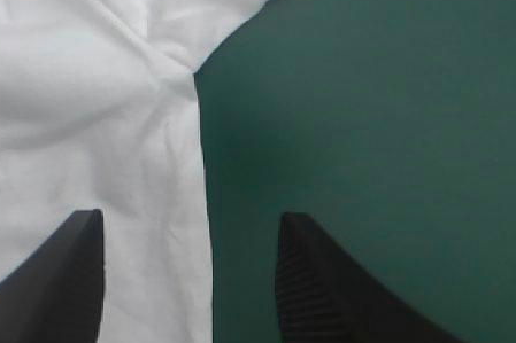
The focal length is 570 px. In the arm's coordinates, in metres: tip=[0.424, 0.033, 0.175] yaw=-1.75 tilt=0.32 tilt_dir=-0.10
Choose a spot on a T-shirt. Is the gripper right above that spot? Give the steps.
T-shirt: at (22, 8)
Spot straight below the gripper: (193, 179)
Gap right in the image ≈ -0.063 m
Gap up in the image ≈ 0.062 m
Image right, in the arm's axes = (cos(yaw), sin(yaw)) = (cos(-1.75), sin(-1.75)) = (-0.178, -0.984)
Image up, in the arm's axes = (-sin(yaw), cos(yaw)) = (0.984, -0.178)
Move = gap right × image right + gap up × image up = -0.063 × (-0.178, -0.984) + 0.062 × (0.984, -0.178) = (0.072, 0.051) m
New position = tip + move = (0.424, 0.033) + (0.072, 0.051) = (0.496, 0.084) m
Distance to move = √(0.072² + 0.051²) = 0.088 m
Lined up (within 0.02 m)? 0.088 ≥ 0.02, so no
